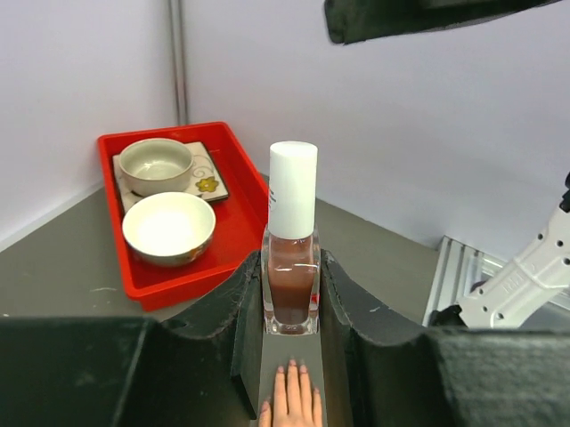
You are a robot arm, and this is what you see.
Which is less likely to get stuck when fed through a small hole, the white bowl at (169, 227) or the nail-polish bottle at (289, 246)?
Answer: the nail-polish bottle
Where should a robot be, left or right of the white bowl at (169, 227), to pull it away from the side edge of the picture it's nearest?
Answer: right
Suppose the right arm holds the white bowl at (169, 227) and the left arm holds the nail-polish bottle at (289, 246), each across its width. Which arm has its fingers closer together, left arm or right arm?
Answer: left arm
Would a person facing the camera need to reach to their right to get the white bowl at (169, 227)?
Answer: yes
